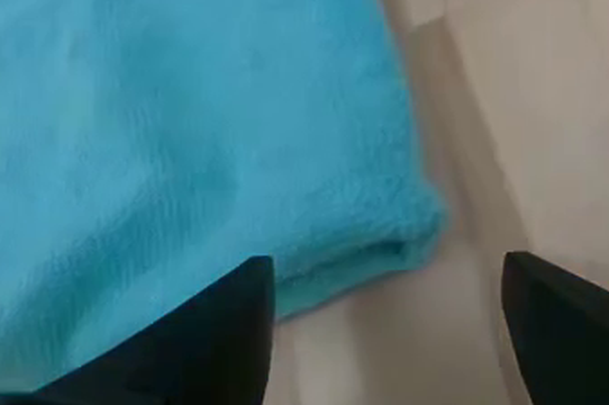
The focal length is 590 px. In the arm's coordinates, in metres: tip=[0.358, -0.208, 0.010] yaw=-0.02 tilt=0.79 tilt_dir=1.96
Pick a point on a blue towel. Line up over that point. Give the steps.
Blue towel: pixel (159, 125)
Spot straight below the gripper: (410, 294)
Error right in the image ≈ -0.061 m
Error up in the image ≈ 0.047 m
Image right, in the arm's axes = (cos(yaw), sin(yaw)) = (cos(-0.02), sin(-0.02)) = (1.000, -0.020)
Image up, in the arm's axes = (-sin(yaw), cos(yaw)) = (0.020, 1.000)
Move = error right * image right + error up * image up = -0.061 * (1.000, -0.020) + 0.047 * (0.020, 1.000) = (-0.060, 0.048) m
Goal = tip + move = (0.358, -0.208) + (-0.060, 0.048) = (0.298, -0.160) m
Length of the move = sqrt((-0.060)^2 + 0.048^2) = 0.077 m
Lined up before the move (within 0.02 m)? 0.077 >= 0.02, so no
